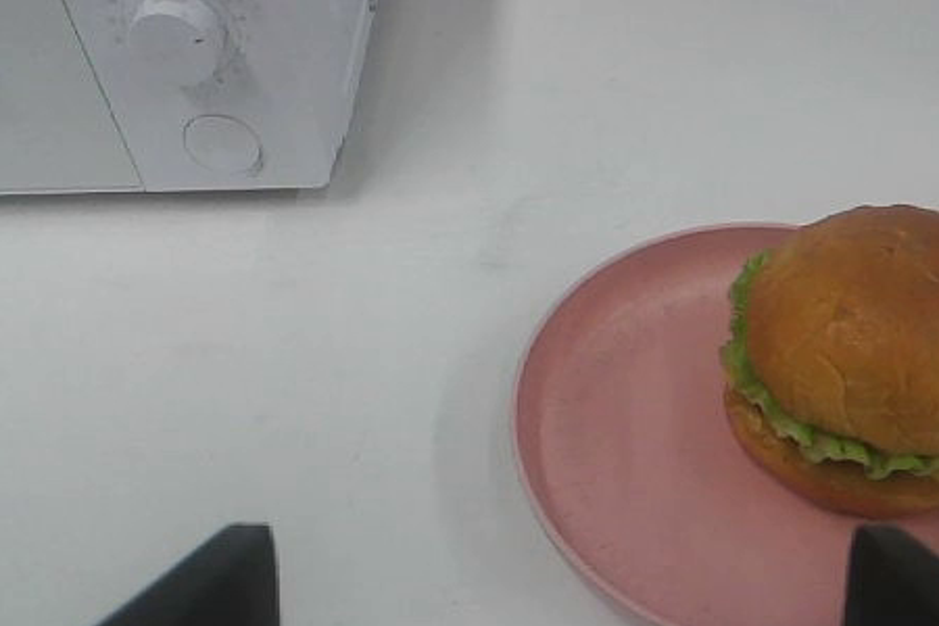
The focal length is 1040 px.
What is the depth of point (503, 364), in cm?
46.0
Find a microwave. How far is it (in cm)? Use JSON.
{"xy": [115, 26], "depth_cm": 45.4}
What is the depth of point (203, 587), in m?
0.097
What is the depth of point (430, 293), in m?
0.492
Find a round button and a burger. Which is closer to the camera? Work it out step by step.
Round button: at (218, 140), depth ≈ 50.0 cm
Burger: at (885, 355), depth ≈ 33.9 cm
Compare the depths: 33.9 < 50.0
Answer: burger
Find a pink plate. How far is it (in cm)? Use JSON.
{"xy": [649, 495], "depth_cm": 40.9}
